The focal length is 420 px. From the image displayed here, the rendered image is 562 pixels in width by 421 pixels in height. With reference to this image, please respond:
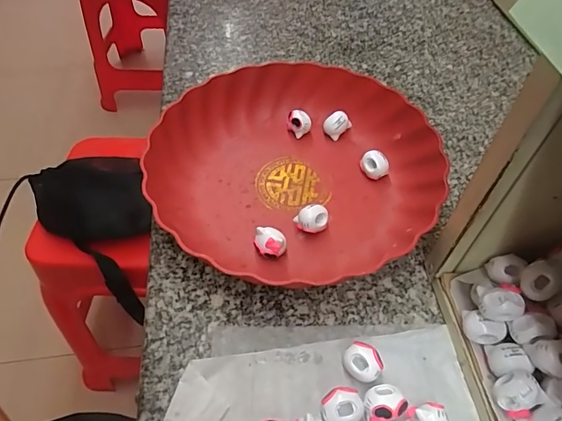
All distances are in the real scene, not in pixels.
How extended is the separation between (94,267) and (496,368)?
22.50 inches

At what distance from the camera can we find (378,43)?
538 millimetres

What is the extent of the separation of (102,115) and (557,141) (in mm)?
2140

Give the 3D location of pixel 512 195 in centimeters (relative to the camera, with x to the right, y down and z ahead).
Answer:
(13.0, -0.9, 23.6)

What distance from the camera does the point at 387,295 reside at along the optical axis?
320 mm

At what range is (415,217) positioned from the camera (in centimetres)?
33.7

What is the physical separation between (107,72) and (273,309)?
1550mm

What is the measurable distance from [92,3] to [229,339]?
150.0 cm

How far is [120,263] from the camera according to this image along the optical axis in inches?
25.26

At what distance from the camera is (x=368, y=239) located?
348 millimetres

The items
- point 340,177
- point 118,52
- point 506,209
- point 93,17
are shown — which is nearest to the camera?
point 506,209

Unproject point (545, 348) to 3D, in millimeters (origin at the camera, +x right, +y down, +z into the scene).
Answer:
(152, 79, 242)

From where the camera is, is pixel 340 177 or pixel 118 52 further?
pixel 118 52

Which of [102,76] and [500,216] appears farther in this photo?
[102,76]

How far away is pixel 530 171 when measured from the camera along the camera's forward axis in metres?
0.221

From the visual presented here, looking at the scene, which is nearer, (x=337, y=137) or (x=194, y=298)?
(x=194, y=298)

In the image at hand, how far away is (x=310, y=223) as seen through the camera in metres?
0.337

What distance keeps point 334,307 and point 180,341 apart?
0.114 m

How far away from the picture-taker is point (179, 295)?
1.042 ft

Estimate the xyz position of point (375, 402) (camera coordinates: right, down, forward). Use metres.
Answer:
(0.057, 0.116, 0.252)

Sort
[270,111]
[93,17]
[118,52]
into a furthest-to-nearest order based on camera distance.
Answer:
[118,52]
[93,17]
[270,111]

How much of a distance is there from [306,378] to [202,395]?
0.224 ft

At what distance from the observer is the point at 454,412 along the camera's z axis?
10.45 inches
